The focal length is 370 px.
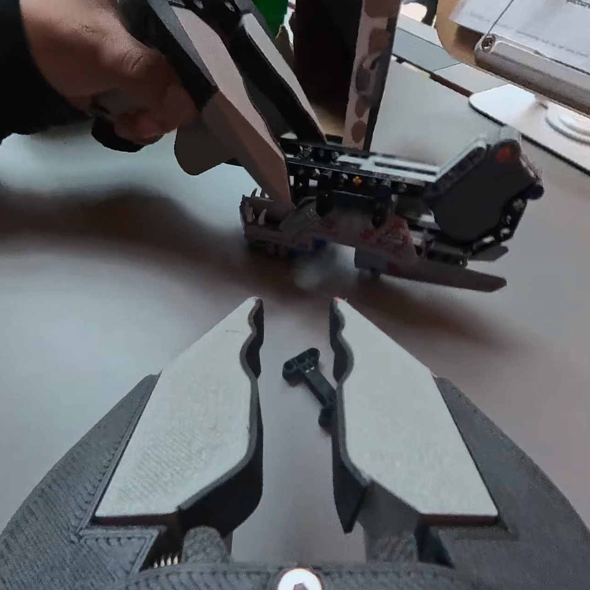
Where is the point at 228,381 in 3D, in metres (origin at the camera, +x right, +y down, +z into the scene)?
(-0.017, 0.022, 0.091)

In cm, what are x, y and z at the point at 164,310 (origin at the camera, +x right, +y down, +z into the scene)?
(-7.7, 1.2, 22.0)

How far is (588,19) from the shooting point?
1.097 ft

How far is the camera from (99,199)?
0.928 ft

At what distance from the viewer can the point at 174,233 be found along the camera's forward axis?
267 millimetres

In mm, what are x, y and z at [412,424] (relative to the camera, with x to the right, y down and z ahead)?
(26, 29, 78)

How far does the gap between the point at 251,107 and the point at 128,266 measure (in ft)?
0.39

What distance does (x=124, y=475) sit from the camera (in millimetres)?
66

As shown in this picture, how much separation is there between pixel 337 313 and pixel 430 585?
0.08 m

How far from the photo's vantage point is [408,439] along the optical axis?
74mm

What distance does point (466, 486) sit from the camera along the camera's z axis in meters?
0.06

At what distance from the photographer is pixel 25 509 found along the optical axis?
2.35 inches

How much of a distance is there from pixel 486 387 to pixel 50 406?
0.754 ft

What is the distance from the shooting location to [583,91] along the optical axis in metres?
0.33

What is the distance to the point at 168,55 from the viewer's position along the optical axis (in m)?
0.19
